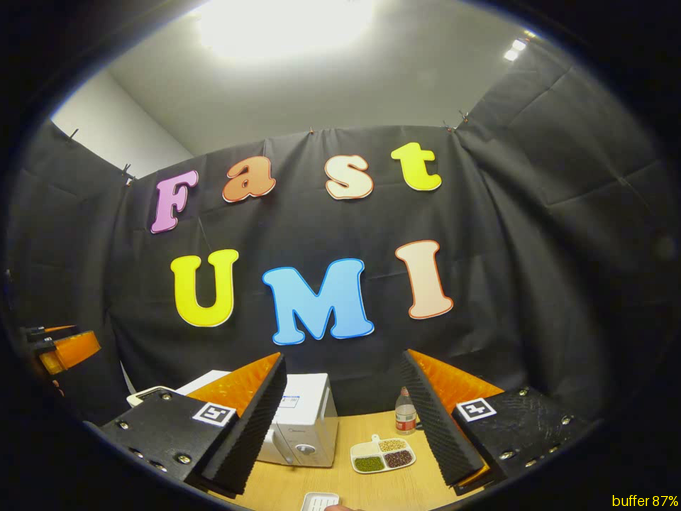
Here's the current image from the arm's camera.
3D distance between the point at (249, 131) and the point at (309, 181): 69.6 in.
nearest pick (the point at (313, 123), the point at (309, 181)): The point at (309, 181).
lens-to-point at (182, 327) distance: 26.8 in.
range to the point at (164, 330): 26.2 in.
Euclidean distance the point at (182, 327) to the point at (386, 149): 46.9 in.
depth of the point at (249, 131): 74.9 in.
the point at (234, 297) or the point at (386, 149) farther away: The point at (386, 149).
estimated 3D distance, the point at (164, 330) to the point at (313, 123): 91.1 in.
